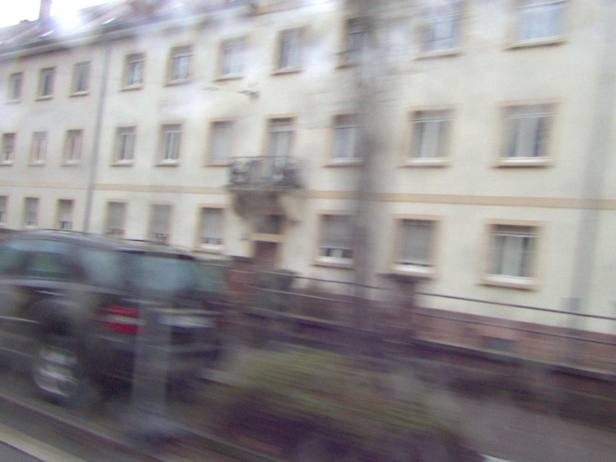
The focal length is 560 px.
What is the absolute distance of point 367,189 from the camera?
5095mm

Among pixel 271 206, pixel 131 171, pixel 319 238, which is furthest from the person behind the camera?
pixel 131 171

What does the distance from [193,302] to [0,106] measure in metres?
28.4

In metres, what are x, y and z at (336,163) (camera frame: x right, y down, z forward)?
(0.91, -2.02, 17.69)

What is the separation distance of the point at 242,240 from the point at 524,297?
9.64 meters

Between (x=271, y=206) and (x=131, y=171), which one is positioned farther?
(x=131, y=171)

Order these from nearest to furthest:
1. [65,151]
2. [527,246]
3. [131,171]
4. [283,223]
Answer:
1. [527,246]
2. [283,223]
3. [131,171]
4. [65,151]

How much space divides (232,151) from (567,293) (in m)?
12.3

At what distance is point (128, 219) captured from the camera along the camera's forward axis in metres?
23.0

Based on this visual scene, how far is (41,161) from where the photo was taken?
2751 cm

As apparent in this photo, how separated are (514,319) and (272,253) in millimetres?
8372

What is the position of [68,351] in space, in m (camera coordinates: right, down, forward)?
(-2.46, 1.20, 5.85)

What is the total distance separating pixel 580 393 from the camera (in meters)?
7.18

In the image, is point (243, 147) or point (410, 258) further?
point (243, 147)

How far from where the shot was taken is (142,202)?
2264 cm

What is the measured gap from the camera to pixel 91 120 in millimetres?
25264

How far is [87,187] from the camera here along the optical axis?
2491cm

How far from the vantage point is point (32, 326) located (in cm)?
611

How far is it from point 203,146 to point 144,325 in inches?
618

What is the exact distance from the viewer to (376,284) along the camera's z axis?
5.12 m

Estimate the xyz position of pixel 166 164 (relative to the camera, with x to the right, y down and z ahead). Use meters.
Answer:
(-5.34, -2.40, 21.98)

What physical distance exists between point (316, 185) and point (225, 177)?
399 cm

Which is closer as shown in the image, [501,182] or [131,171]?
[501,182]
